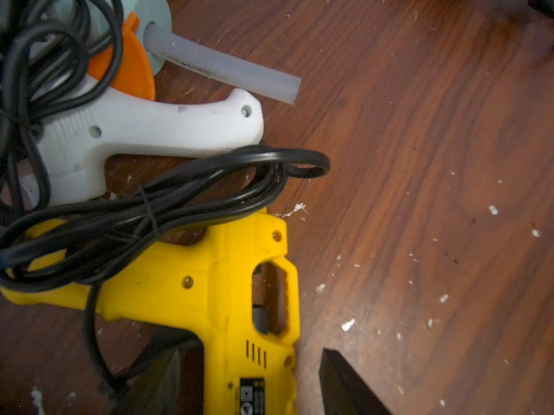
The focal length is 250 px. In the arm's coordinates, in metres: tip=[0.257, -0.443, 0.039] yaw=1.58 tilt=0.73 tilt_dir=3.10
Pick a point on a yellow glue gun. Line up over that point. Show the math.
Yellow glue gun: pixel (184, 286)
Where the gripper would land: (245, 354)
Error right in the image ≈ -0.023 m
Error up in the image ≈ 0.023 m
Image right, in the arm's axes = (cos(yaw), sin(yaw)) = (cos(1.58), sin(1.58)) = (-0.009, 1.000)
Image up, in the arm's axes = (-sin(yaw), cos(yaw)) = (-1.000, -0.009)
Move = error right * image right + error up * image up = -0.023 * (-0.009, 1.000) + 0.023 * (-1.000, -0.009) = (-0.023, -0.023) m
Goal = tip + move = (0.257, -0.443) + (-0.023, -0.023) = (0.234, -0.466) m
Length of the move = sqrt((-0.023)^2 + (-0.023)^2) = 0.033 m
Lined up before the move (within 0.02 m)? 0.033 >= 0.02, so no
